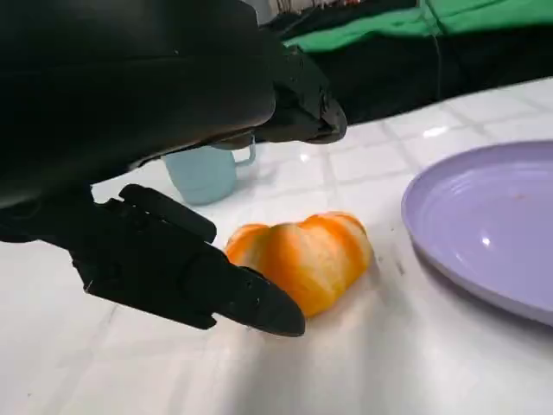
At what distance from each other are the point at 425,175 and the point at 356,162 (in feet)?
0.396

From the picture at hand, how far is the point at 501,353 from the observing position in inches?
6.50

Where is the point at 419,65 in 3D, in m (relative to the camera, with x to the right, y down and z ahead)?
(0.265, -0.276, 0.648)

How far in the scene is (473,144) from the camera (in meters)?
0.364

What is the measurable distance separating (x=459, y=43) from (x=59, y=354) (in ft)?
2.453

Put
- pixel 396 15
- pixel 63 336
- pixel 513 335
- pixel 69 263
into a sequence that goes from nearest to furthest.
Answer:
pixel 513 335 → pixel 63 336 → pixel 69 263 → pixel 396 15

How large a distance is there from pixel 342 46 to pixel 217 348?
60.8cm

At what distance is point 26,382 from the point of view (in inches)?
8.51

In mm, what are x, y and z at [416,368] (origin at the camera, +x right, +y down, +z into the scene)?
(68, 80, 168)

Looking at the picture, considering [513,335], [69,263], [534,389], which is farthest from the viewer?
[69,263]

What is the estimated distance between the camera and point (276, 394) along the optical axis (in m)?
0.173

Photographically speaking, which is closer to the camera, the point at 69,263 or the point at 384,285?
the point at 384,285

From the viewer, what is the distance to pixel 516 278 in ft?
0.650

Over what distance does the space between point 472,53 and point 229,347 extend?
2.274 ft

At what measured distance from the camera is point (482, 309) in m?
0.188

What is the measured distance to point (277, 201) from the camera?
35.1 cm

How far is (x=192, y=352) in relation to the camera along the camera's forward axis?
20.9 centimetres

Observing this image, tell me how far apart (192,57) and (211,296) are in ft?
0.204

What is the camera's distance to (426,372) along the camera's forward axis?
16.5 centimetres

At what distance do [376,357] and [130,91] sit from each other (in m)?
0.173

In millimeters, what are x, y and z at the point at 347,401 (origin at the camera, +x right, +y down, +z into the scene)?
(32, 93, 162)

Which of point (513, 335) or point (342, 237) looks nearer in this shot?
point (513, 335)

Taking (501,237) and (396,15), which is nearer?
(501,237)
